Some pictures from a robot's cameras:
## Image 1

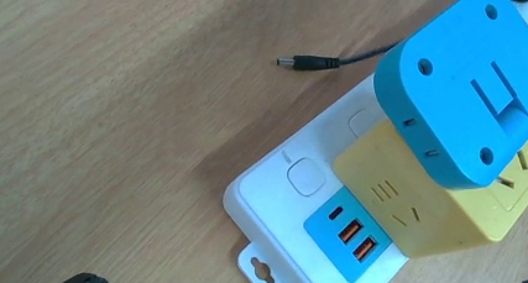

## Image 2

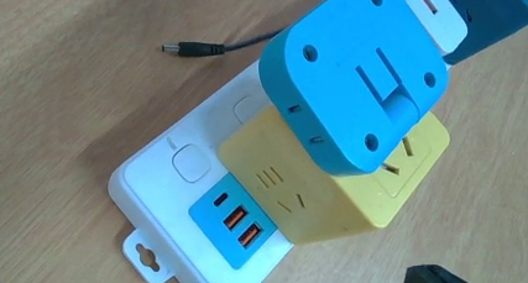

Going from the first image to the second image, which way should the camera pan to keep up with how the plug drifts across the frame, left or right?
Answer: left
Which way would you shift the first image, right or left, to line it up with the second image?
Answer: left
